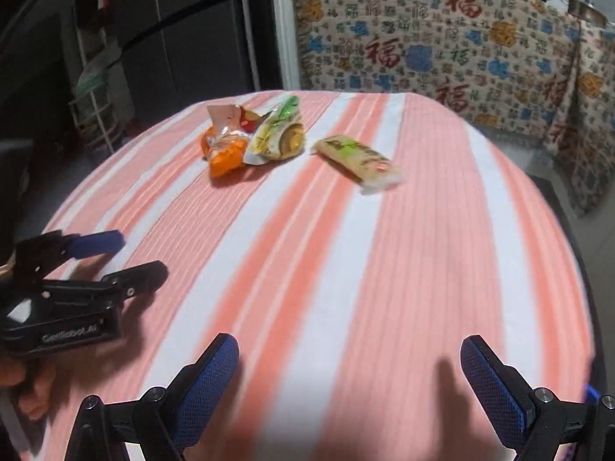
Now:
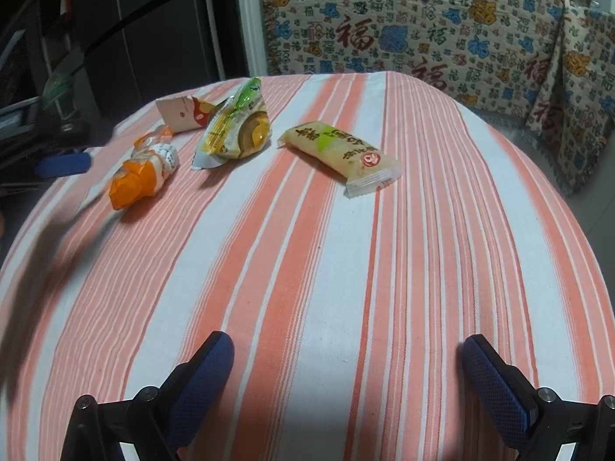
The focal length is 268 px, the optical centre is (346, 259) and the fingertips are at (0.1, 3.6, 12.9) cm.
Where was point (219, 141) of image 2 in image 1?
[264, 144]
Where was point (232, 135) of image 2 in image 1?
[274, 140]
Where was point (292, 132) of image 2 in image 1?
[322, 143]
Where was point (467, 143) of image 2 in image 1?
[467, 159]
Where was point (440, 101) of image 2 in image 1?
[449, 122]
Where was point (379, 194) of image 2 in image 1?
[387, 195]
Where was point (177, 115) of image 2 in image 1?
[224, 120]
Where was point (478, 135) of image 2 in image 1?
[478, 152]
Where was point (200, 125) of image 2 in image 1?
[244, 130]
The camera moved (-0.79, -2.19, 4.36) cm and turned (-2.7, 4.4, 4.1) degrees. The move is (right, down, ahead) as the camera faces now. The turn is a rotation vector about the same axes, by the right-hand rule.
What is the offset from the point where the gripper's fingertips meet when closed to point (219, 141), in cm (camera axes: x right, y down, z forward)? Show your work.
In image 1: (264, 144)
Lens distortion: too large to triangulate
Estimated depth ≈ 15.6 cm
Right of the camera ≈ -8.7 cm
Down from the camera ≈ -8.1 cm
From the fingertips = (right, down, depth) − fingertips = (-8.7, -8.1, 15.6) − (0.1, 3.6, 12.9) = (-8.8, -11.7, 2.7) cm
Between the fingers? no
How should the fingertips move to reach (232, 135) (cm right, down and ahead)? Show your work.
In image 1: (274, 140)
Lens distortion: too large to triangulate
Estimated depth ≈ 16.2 cm
Right of the camera ≈ -8.0 cm
Down from the camera ≈ -8.8 cm
From the fingertips = (right, down, depth) − fingertips = (-8.0, -8.8, 16.2) − (0.1, 3.6, 12.9) = (-8.1, -12.4, 3.3) cm
Between the fingers? no
